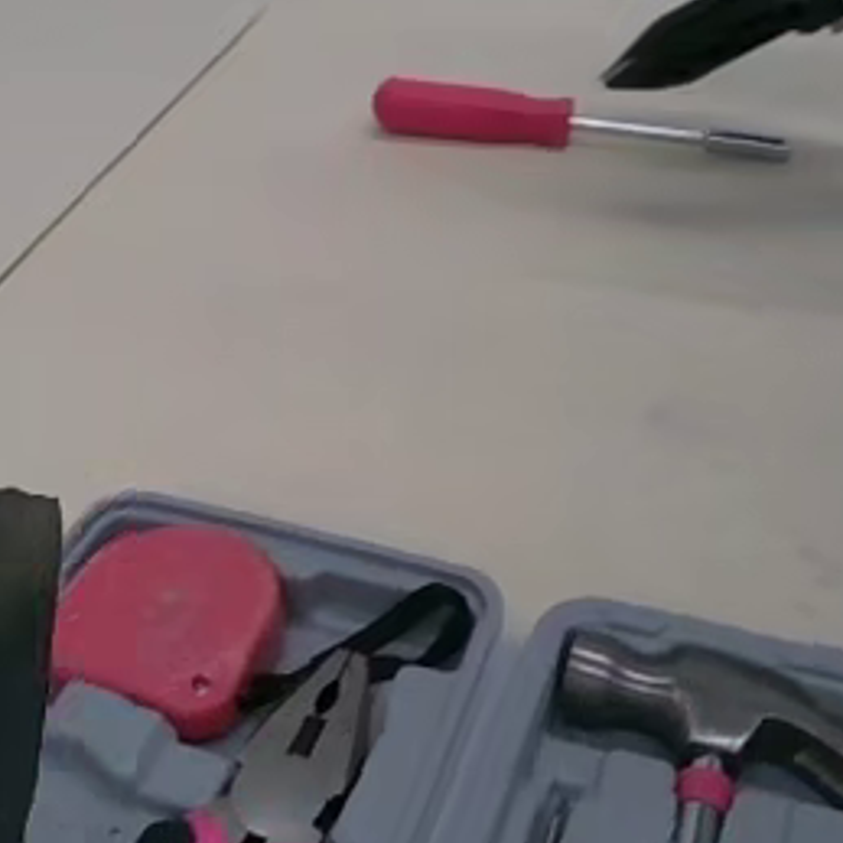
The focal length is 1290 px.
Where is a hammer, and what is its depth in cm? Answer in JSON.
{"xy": [717, 714], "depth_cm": 28.3}
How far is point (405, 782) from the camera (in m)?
0.277
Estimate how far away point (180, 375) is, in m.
0.423
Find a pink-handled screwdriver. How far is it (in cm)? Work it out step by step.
Location: (444, 112)
Edge pixels: (374, 103), (788, 149)
Apparent size = sqrt((788 - 374)**2 + (149 - 103)**2) = 417 px
Physical size ~ 16.8 cm
Distance from the camera = focal length * physical size / apparent size = 1290 * 16.8 / 417 = 52.0 cm
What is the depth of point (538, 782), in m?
0.278
